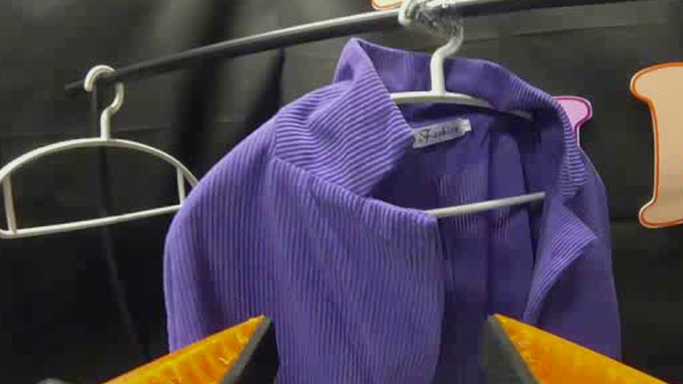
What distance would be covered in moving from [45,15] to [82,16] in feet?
0.224

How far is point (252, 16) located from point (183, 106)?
316 millimetres

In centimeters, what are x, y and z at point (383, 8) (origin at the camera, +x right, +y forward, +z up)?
(7.7, 75.3, 40.5)

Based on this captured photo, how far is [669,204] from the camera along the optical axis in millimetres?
507

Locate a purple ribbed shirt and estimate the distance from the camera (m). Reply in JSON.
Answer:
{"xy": [355, 268], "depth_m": 0.232}

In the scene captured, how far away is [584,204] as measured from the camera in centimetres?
30.2

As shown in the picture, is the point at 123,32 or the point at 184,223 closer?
the point at 184,223

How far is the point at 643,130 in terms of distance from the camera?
52.0 centimetres

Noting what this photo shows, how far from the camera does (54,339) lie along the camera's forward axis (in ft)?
1.556

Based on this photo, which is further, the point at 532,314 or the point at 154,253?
the point at 154,253

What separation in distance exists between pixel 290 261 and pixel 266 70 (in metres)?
0.735

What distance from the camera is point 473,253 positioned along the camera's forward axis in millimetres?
342

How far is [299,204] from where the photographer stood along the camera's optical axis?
0.232 m

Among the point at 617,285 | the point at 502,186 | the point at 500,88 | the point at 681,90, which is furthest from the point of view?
the point at 617,285

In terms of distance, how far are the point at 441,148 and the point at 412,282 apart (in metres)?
0.138

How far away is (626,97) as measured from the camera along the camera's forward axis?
52.6cm

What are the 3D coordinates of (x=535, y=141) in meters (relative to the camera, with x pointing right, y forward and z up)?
(0.159, 0.319, 0.044)

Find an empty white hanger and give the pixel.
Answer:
(65,187)

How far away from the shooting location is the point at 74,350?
50.0 cm
